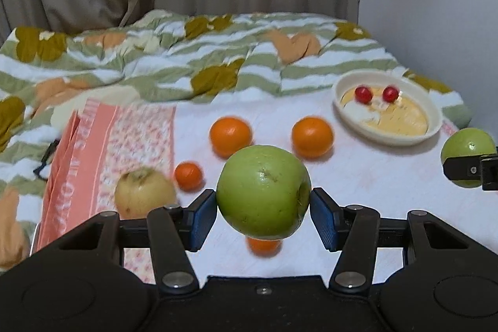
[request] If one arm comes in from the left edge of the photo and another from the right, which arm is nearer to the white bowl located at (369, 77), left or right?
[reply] Right.
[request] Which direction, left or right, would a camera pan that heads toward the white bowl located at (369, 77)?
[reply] Right.
